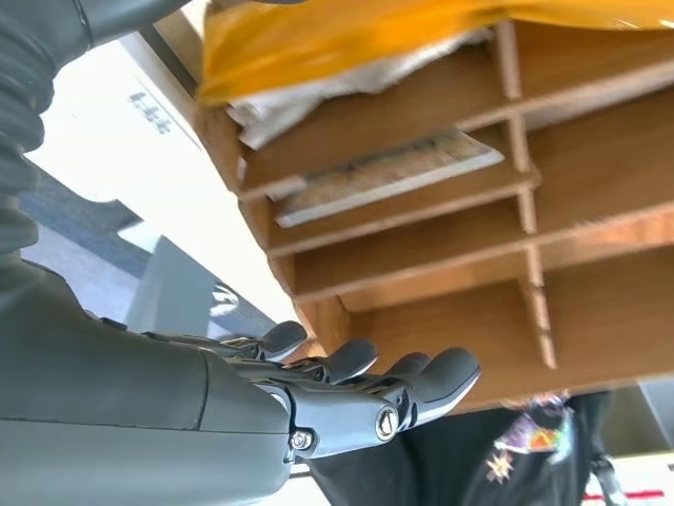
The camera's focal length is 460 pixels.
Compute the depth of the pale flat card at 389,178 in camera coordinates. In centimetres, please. 16.1 cm
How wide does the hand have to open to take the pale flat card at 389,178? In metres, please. 0.016 m
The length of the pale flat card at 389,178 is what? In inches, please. 3.1 in
